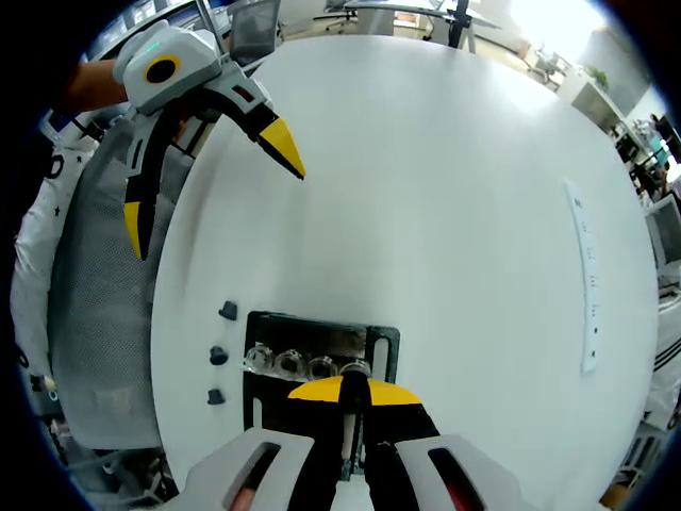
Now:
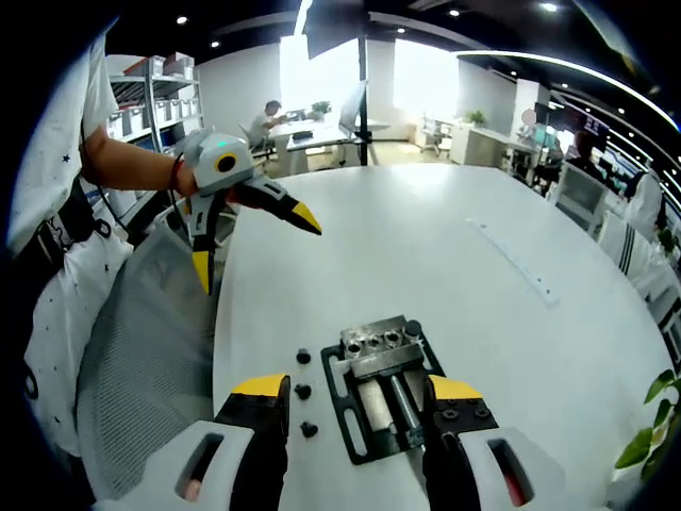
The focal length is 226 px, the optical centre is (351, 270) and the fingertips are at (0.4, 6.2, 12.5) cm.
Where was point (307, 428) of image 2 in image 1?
[215, 396]
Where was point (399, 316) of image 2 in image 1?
[360, 331]
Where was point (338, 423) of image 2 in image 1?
[243, 406]
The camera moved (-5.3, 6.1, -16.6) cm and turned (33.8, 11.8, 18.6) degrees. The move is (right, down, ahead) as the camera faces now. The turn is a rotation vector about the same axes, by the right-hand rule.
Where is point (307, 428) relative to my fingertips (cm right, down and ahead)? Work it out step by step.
Match in image 1: (215, 396)
Lens distortion: too large to triangulate
Estimated depth: about 19.5 cm
Right of the camera: about -4.7 cm
Down from the camera: about 16.7 cm
Offset = (right, down, depth) - fingertips = (-4.7, 16.7, 19.5) - (0.4, 6.2, 12.5) = (-5.1, 10.5, 7.0) cm
Between the fingers? no
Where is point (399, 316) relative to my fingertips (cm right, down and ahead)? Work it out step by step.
Match in image 1: (360, 331)
Lens distortion: small
Corrected for the turn = (360, 331) rotated by (-33.8, -11.8, -18.6) degrees = (363, 526)
Parallax in y = 526 - 316 = 210 px
Pixels from centre = 526 - 270 = 256 px
Depth = (focal length * move down - pixels from centre * move ahead) / parallax = (226 * 6.1 - 256 * (-16.6)) / 210 = (1378.6 - (-4249.6)) / 210 = 5628.2 / 210 = 26.8 cm
Right of the camera: about 5.9 cm
Down from the camera: about 5.6 cm
Offset = (right, down, depth) - fingertips = (5.9, 5.6, 26.8) - (0.4, 6.2, 12.5) = (5.5, -0.6, 14.3) cm
Between the fingers? no
